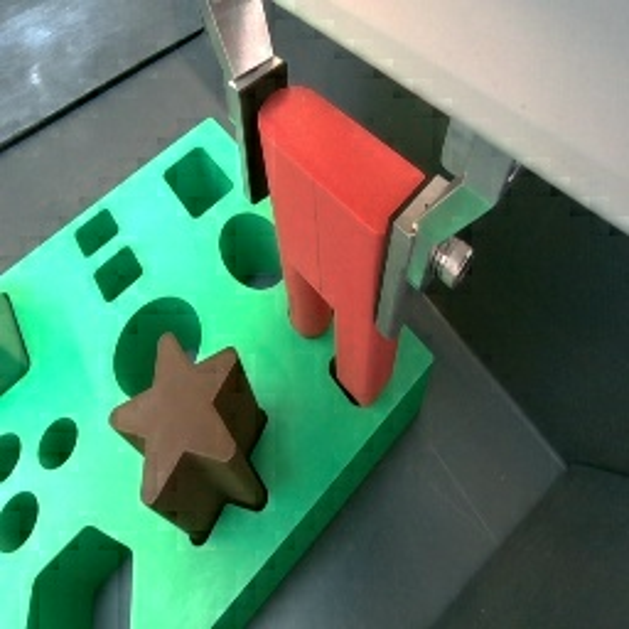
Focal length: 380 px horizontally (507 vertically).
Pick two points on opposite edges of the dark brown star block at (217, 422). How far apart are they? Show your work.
Physical size ≈ 5.3 cm
Edges: (145, 455), (257, 405)
Apparent size = √((257 - 145)² + (455 - 405)²) = 123 px
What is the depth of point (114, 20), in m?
0.431
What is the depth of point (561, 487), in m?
0.209
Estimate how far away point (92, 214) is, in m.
0.277
